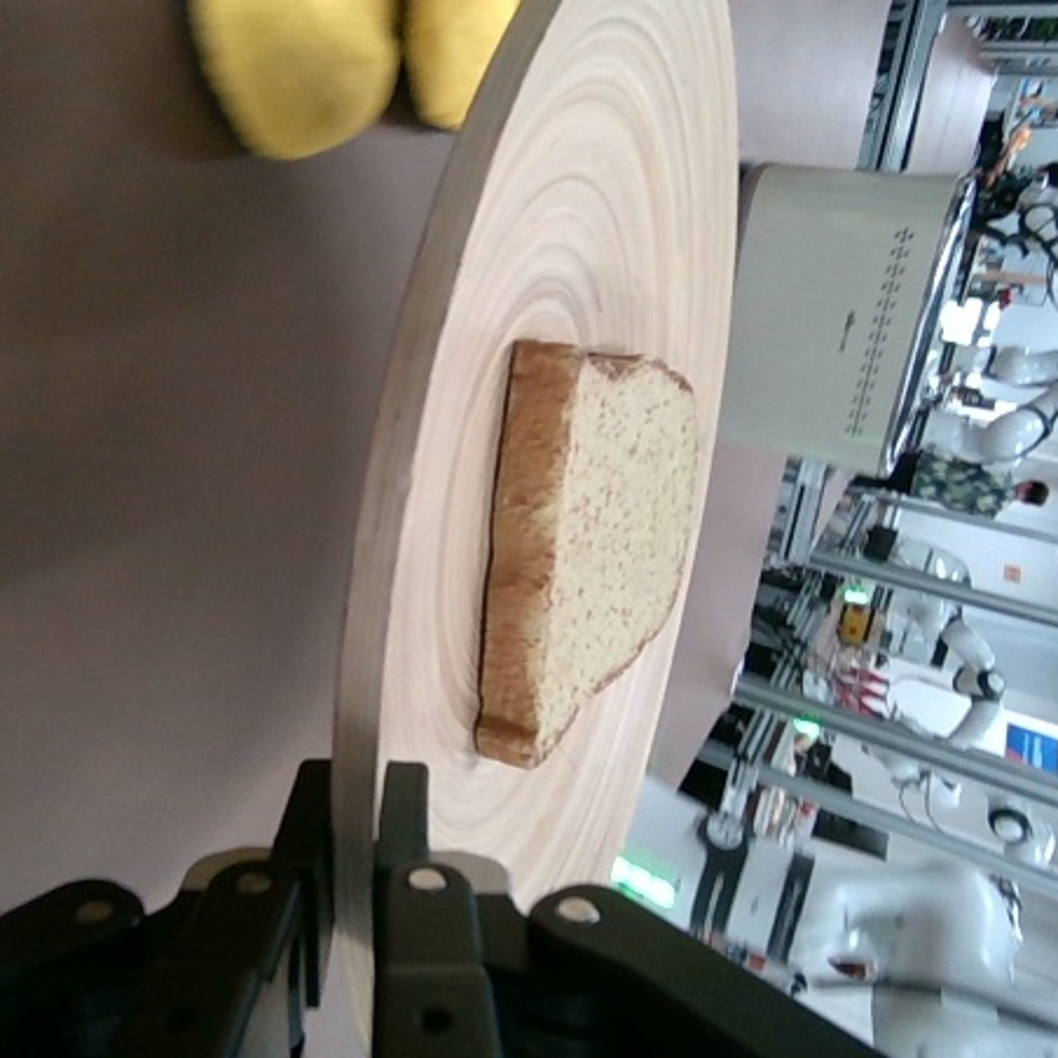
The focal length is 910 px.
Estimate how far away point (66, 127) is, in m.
0.23
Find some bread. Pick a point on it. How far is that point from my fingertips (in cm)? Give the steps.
Where the fingertips would meet: pixel (360, 849), depth ~ 16.4 cm
Bread: pixel (579, 548), depth ~ 23.7 cm
Ahead = object depth - fingertip depth = 23.7 - 16.4 = 7.3 cm
Right of the fingertips ~ 5.3 cm
Down from the fingertips ~ -5.1 cm
Distance = sqrt(ahead**2 + right**2 + down**2) = sqrt(7.3**2 + 5.3**2 + (-5.1)**2) = 10.4 cm
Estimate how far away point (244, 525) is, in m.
0.33
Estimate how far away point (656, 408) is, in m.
0.26
